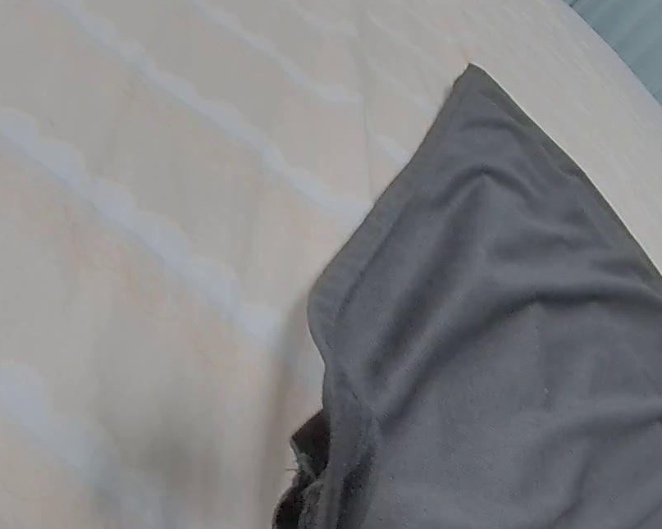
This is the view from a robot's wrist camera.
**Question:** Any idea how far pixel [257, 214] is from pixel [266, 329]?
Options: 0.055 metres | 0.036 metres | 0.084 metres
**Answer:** 0.055 metres

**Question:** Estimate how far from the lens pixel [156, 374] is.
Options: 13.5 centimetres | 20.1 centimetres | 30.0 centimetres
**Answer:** 13.5 centimetres

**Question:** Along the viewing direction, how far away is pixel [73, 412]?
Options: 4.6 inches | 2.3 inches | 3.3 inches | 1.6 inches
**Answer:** 4.6 inches

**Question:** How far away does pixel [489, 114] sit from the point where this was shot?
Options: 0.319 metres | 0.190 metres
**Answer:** 0.319 metres

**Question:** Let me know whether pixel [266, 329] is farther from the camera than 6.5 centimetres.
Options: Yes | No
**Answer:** Yes

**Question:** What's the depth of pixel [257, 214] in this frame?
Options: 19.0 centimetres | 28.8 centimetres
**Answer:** 19.0 centimetres

